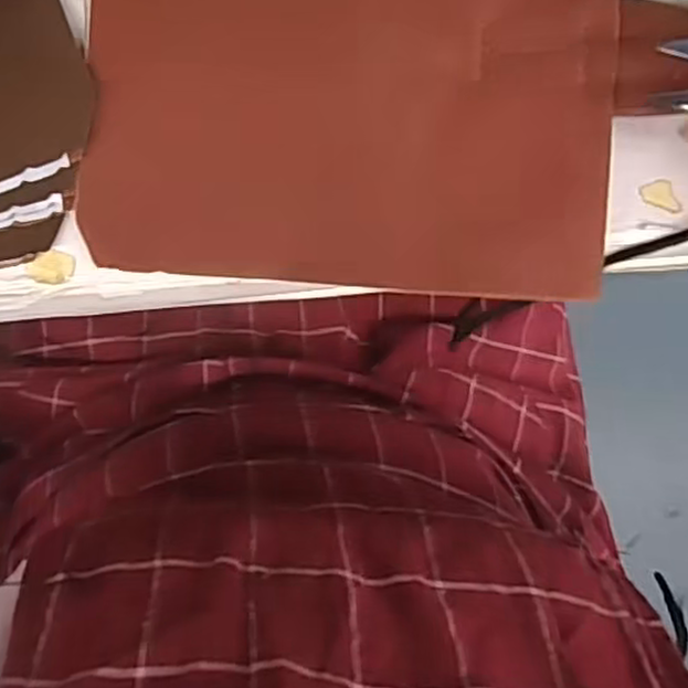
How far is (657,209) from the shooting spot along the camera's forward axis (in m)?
0.24

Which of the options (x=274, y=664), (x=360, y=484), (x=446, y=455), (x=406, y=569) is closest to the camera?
(x=274, y=664)

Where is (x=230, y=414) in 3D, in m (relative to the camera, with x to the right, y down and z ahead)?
(-0.059, 0.031, 0.388)

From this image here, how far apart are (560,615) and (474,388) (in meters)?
0.19

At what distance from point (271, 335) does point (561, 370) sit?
0.19 metres

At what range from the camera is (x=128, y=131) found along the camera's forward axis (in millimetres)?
212

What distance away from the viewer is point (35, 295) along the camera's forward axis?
0.23 meters

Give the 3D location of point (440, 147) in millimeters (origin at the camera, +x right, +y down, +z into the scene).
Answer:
(28, -60, 221)

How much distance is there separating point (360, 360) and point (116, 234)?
244 mm

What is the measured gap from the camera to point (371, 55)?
215 millimetres

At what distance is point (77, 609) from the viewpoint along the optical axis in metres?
0.25

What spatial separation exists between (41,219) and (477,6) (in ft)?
0.48

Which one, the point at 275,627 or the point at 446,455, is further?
the point at 446,455

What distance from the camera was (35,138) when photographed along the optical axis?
208 millimetres

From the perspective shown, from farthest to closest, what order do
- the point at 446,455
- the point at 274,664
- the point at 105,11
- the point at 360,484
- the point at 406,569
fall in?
1. the point at 446,455
2. the point at 360,484
3. the point at 406,569
4. the point at 274,664
5. the point at 105,11

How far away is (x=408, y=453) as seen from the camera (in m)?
0.39

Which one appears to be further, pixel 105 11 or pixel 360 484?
pixel 360 484

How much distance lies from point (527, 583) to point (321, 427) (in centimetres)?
12.6

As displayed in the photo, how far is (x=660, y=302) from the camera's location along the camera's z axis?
1.22 meters

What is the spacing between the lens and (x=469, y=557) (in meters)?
0.30

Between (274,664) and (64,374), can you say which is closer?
(274,664)

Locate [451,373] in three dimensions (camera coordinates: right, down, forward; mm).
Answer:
(60, 12, 460)
